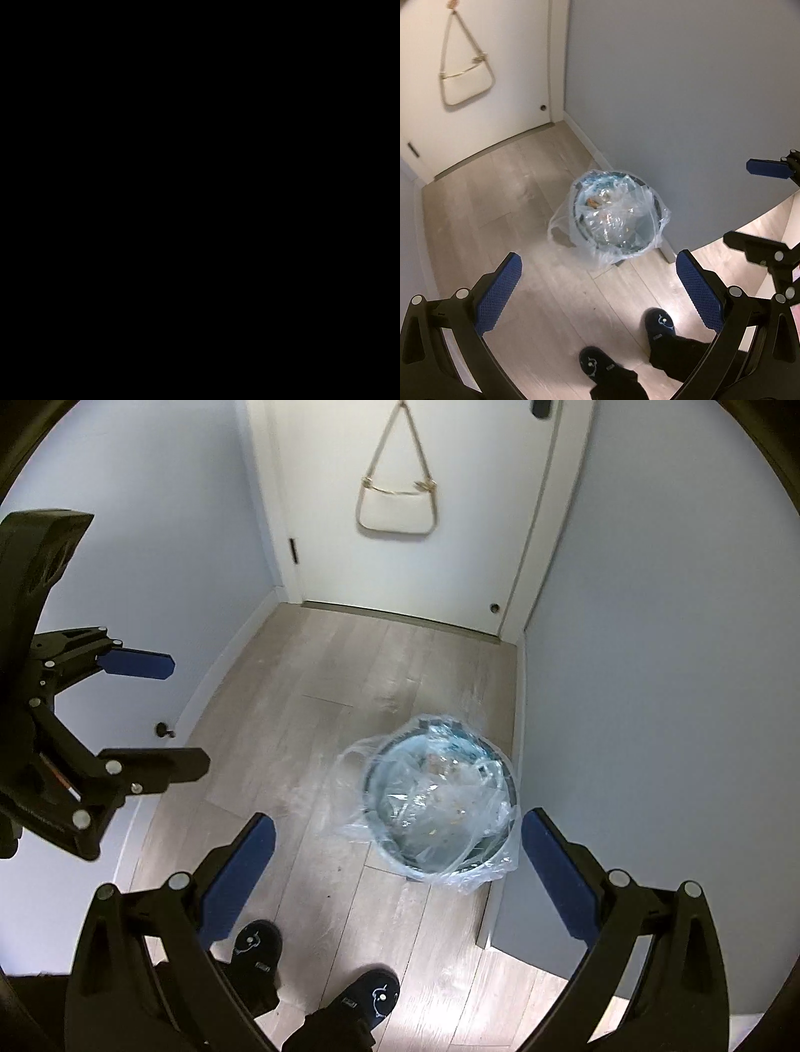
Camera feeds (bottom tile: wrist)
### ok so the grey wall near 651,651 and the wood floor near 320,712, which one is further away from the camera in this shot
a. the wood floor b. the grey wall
a

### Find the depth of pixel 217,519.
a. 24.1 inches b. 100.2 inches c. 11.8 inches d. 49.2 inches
a

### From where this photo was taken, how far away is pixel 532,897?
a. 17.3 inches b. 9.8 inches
a

